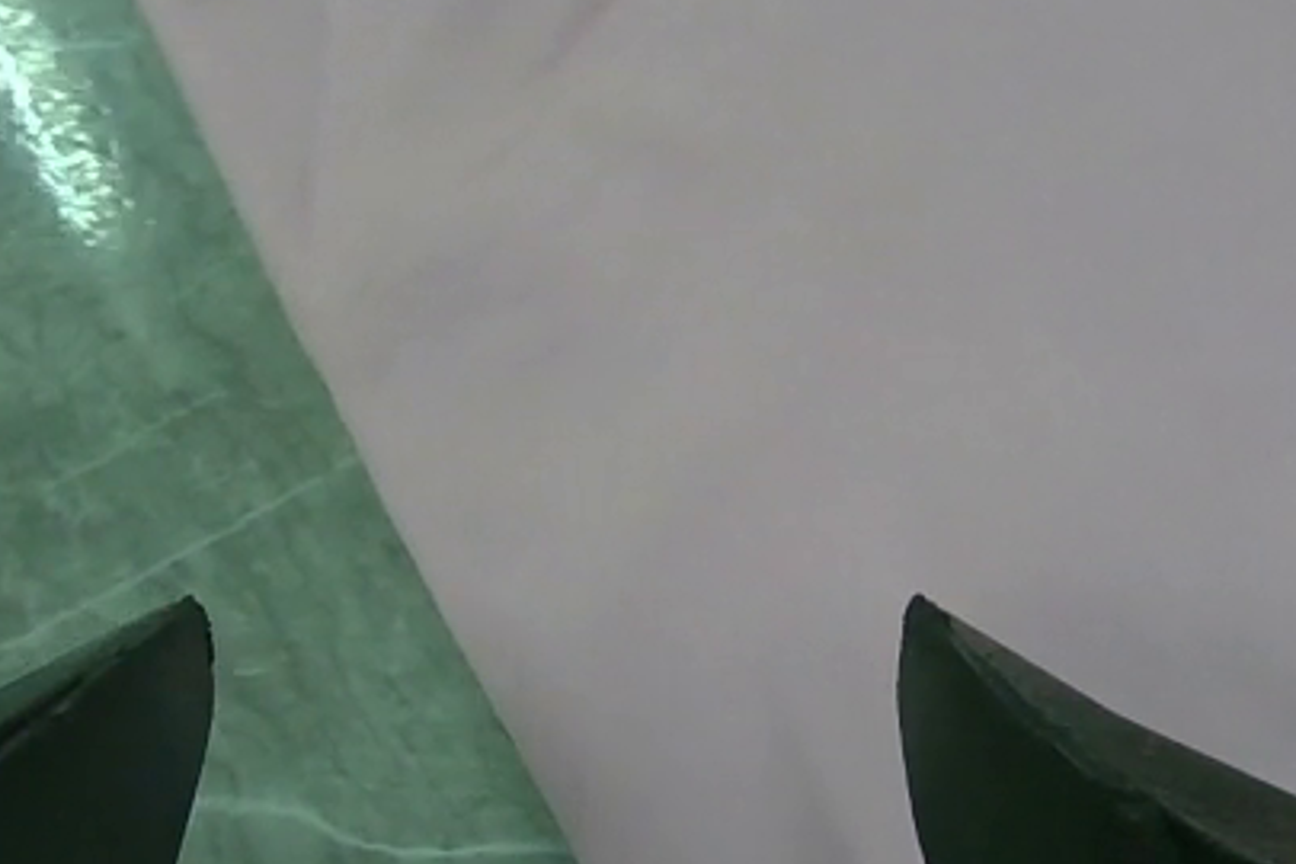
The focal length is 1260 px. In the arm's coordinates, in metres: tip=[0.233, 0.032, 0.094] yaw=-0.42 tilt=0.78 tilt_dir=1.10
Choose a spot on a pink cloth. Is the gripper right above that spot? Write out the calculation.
Pink cloth: pixel (827, 168)
Where the gripper would land: (544, 532)
Error right in the image: about 0.052 m
Error up in the image: about 0.068 m
Image right, in the arm's axes = (cos(yaw), sin(yaw)) = (cos(-0.42), sin(-0.42)) = (0.913, -0.408)
Image up, in the arm's axes = (-sin(yaw), cos(yaw)) = (0.408, 0.913)
Move = error right * image right + error up * image up = 0.052 * (0.913, -0.408) + 0.068 * (0.408, 0.913) = (0.075, 0.041) m
Target = tip + move = (0.233, 0.032) + (0.075, 0.041) = (0.308, 0.073) m
Length of the move = sqrt(0.075^2 + 0.041^2) = 0.085 m
Lined up (within 0.02 m)? 0.085 >= 0.02, so no
